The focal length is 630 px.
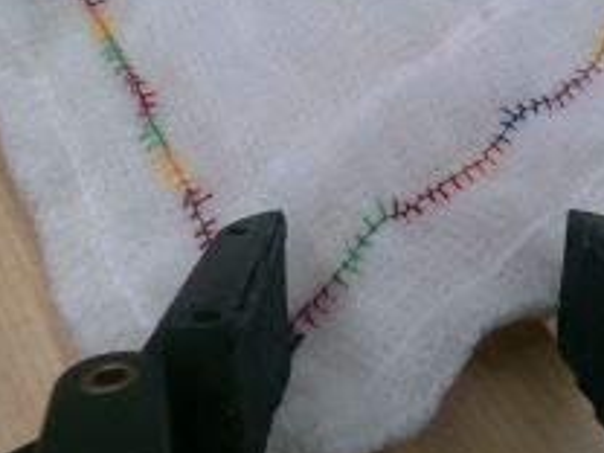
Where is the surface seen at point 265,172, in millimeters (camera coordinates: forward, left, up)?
(106, 6, 9)

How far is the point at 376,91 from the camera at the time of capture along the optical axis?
112mm

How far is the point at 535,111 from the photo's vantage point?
10.6cm

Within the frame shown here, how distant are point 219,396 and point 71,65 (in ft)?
0.268

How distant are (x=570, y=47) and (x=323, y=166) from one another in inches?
2.13

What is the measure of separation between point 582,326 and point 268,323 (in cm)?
4.1

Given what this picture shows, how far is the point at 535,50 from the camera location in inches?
4.50

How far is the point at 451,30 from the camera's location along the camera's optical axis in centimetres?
12.0

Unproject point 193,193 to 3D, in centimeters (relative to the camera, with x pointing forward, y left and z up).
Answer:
(10.5, 1.7, 0.5)

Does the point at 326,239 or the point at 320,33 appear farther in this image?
the point at 320,33

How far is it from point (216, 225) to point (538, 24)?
0.240 feet

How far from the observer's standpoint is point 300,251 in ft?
0.324

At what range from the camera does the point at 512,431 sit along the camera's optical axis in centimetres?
10.2

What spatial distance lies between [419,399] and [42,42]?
9.7 cm

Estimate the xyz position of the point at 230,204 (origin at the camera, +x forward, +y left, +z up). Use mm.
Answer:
(103, 11, 4)

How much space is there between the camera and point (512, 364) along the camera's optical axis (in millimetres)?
95

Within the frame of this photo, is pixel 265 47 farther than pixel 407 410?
Yes

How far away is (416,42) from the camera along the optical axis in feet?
0.388

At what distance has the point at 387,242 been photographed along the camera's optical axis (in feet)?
0.319

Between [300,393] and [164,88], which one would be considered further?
[164,88]
